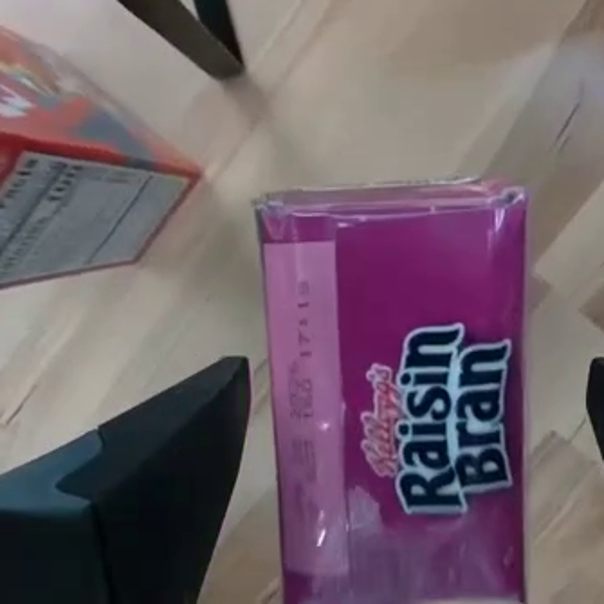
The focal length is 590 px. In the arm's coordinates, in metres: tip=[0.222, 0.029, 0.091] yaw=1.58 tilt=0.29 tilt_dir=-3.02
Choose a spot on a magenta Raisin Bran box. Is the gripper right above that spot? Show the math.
Magenta Raisin Bran box: at (397, 379)
Going straight down, the gripper lands at: (427, 386)
Offset right in the image ≈ -0.005 m
Offset up in the image ≈ 0.006 m
Image right, in the arm's axes = (cos(yaw), sin(yaw)) = (cos(1.58), sin(1.58)) = (-0.009, 1.000)
Image up, in the arm's axes = (-sin(yaw), cos(yaw)) = (-1.000, -0.009)
Move = offset right × image right + offset up × image up = -0.005 × (-0.009, 1.000) + 0.006 × (-1.000, -0.009) = (-0.006, -0.005) m
New position = tip + move = (0.222, 0.029) + (-0.006, -0.005) = (0.216, 0.024) m
Distance to move = √((-0.006)² + (-0.005)²) = 0.008 m
Lined up (within 0.02 m)? 0.008 < 0.02, so yes
